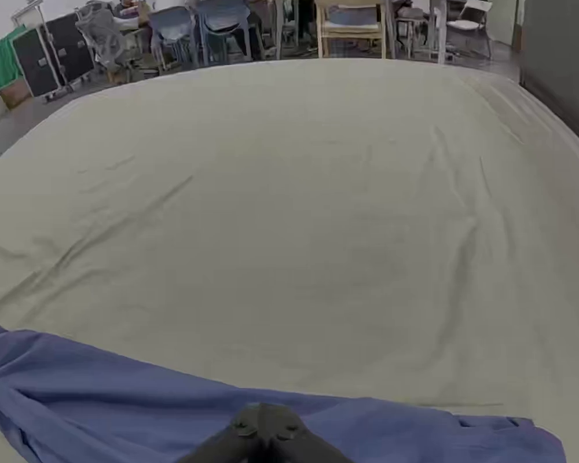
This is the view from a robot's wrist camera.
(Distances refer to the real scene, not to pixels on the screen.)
- How far is it from the point at (355, 108) over to the point at (223, 274)?
- From the point at (355, 108) to the point at (223, 274) it is 21.5 inches.
- Compare the depth of the point at (223, 274) and the point at (383, 423). Which is farther?
- When the point at (223, 274) and the point at (383, 423) are compared by camera distance, the farther is the point at (223, 274).
- Which lies at a shorter distance from the camera: the point at (352, 160) or the point at (512, 37)?
- Between the point at (352, 160) and the point at (512, 37), the one more in the foreground is the point at (352, 160).
- In terms of depth, which comes first from the camera: the point at (450, 204) or the point at (355, 108)?
- Between the point at (450, 204) and the point at (355, 108), the one that comes first in depth is the point at (450, 204).
